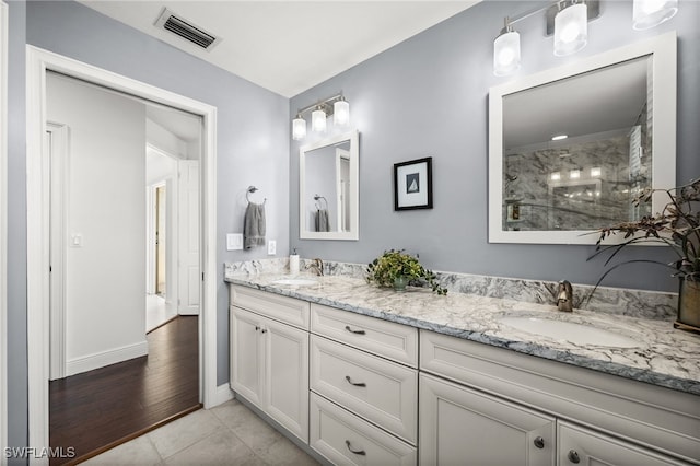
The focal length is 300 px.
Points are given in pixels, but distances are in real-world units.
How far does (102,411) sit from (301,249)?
1703mm

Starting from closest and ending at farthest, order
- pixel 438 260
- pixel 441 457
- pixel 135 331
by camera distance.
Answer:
pixel 441 457 → pixel 438 260 → pixel 135 331

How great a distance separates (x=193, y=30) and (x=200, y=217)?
116 centimetres

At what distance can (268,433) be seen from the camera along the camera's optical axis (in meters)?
1.81

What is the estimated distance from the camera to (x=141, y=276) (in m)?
2.86

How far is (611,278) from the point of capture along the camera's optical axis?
124 cm

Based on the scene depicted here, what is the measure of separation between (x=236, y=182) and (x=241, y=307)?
3.05 ft

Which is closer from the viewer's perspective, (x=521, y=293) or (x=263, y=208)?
(x=521, y=293)

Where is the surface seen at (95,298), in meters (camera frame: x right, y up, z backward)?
(-2.20, -0.56, -2.60)

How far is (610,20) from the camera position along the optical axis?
124 cm

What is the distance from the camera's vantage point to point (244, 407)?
82.4 inches

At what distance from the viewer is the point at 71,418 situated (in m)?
1.91

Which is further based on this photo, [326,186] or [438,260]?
[326,186]

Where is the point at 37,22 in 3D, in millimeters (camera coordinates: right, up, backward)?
(-1522, 1026, -1462)

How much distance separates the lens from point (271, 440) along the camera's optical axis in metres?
1.75

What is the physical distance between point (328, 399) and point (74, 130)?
115 inches

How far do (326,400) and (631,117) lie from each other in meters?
1.81

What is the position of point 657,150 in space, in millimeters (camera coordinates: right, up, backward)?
(1167, 313, -1137)

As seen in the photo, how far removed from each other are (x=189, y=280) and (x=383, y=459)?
3.93 metres

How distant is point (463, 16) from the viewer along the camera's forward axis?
64.2 inches

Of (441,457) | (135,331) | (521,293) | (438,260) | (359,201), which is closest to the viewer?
(441,457)

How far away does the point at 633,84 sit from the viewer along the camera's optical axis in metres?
1.20

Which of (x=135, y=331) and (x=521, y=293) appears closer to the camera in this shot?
(x=521, y=293)
